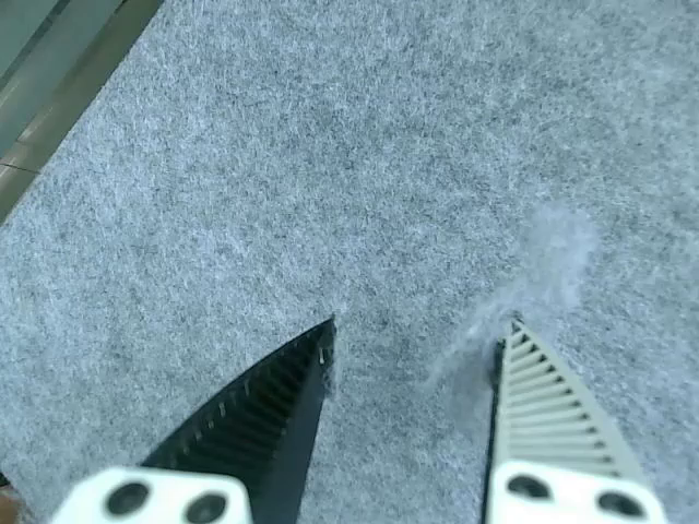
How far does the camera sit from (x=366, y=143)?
0.17 metres

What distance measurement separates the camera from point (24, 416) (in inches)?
8.39

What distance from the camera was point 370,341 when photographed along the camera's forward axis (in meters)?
0.17

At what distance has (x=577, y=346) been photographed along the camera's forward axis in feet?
0.49

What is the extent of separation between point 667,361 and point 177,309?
0.17m

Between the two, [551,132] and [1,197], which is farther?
[1,197]

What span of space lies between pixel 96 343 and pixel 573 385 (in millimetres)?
182

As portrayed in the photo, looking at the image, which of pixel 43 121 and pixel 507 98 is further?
pixel 43 121

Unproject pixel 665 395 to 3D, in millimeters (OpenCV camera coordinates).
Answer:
(91, 39, 143)

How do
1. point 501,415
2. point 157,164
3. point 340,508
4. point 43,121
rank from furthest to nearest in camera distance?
point 43,121
point 157,164
point 340,508
point 501,415

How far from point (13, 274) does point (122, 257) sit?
0.191 feet

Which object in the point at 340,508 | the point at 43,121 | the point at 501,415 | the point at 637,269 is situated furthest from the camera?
the point at 43,121

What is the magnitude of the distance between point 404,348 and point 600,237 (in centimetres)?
6.9

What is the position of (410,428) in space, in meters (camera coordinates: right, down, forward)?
(0.020, 0.056, 0.164)

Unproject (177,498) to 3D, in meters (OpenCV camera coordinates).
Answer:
(-0.026, 0.035, 0.074)

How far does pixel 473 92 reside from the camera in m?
0.16

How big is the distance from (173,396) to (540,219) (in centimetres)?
14.8

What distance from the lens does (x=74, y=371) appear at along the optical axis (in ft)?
0.67

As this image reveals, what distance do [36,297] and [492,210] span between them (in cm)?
19.1

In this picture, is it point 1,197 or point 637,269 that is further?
point 1,197

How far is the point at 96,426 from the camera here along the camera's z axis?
202 mm

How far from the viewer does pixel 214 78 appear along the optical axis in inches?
7.43

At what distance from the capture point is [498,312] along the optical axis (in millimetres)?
156
